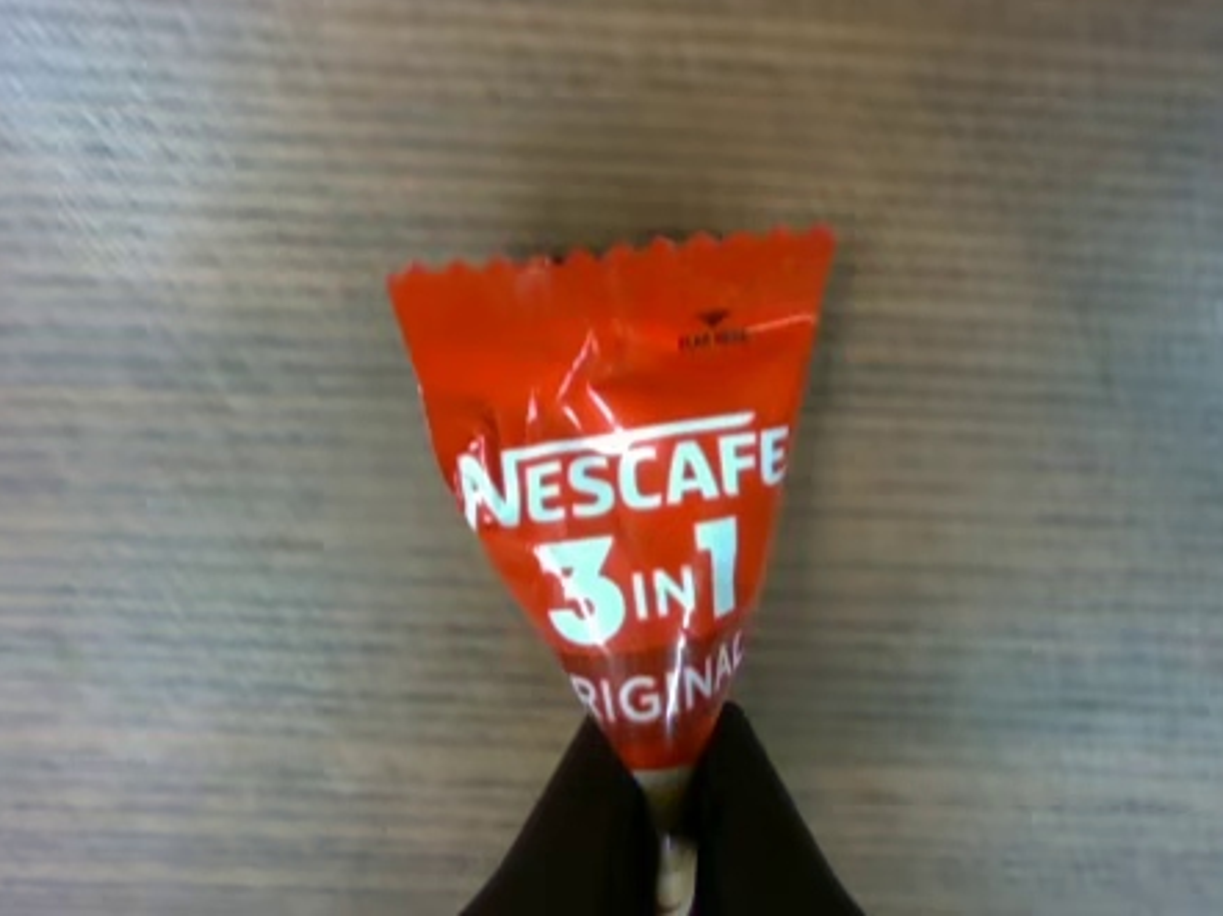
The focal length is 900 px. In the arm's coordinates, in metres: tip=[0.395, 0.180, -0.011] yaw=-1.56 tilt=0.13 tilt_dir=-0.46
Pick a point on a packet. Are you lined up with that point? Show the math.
Packet: at (607, 363)
Going straight down, the gripper lands at: (666, 721)
Offset right in the image ≈ -0.006 m
Offset up in the image ≈ 0.044 m
Image right, in the arm's axes = (cos(yaw), sin(yaw)) = (cos(-1.56), sin(-1.56)) = (0.011, -1.000)
Image up, in the arm's axes = (-sin(yaw), cos(yaw)) = (1.000, 0.011)
Move = offset right * image right + offset up * image up = -0.006 * (0.011, -1.000) + 0.044 * (1.000, 0.011) = (0.044, 0.006) m
New position = tip + move = (0.395, 0.180) + (0.044, 0.006) = (0.439, 0.186) m
Distance to move = sqrt(0.044^2 + 0.006^2) = 0.044 m
Lined up (within 0.02 m)? 0.044 >= 0.02, so no
